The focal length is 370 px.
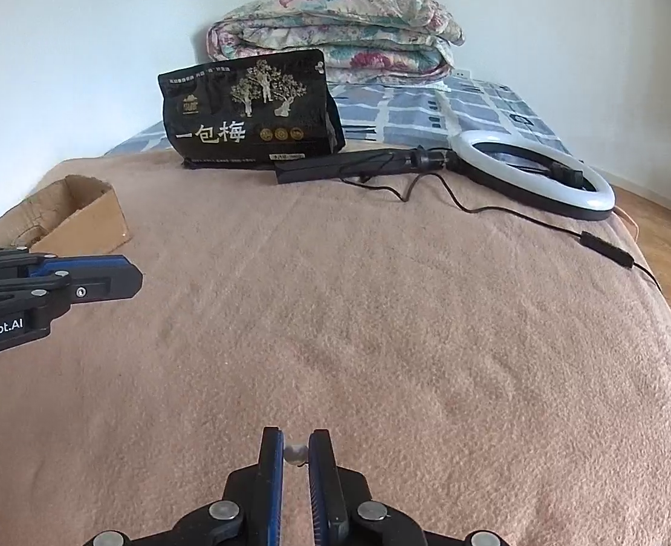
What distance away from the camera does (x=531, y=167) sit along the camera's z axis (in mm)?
529

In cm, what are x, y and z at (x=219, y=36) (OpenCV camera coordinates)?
(-32.0, -75.0, 94.4)

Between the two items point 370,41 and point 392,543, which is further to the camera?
point 370,41

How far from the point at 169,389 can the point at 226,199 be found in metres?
0.257

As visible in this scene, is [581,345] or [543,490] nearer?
[543,490]

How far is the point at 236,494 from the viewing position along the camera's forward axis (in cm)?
7.6

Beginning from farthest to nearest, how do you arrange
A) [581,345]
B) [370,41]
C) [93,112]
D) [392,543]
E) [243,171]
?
[370,41] > [93,112] > [243,171] > [581,345] > [392,543]

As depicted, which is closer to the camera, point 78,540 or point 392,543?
point 392,543

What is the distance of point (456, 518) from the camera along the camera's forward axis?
0.149 m

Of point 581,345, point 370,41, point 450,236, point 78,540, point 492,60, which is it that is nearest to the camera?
point 78,540

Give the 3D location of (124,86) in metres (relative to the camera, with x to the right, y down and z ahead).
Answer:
(-0.497, -0.499, 0.744)

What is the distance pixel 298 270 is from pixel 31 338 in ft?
0.696

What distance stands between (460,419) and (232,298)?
0.604 ft

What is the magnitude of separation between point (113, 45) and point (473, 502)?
1041mm

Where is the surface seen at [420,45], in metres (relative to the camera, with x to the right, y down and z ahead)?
(0.257, -0.655, 0.902)

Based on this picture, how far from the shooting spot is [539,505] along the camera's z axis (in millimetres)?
150

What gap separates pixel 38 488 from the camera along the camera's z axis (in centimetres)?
14.6

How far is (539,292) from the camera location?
0.279 metres

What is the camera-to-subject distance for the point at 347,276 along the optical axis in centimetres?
29.2

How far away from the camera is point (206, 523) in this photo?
6.2 cm

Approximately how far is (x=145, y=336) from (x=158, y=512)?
136 mm

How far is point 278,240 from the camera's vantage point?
33.8cm

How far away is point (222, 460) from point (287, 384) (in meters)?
0.060
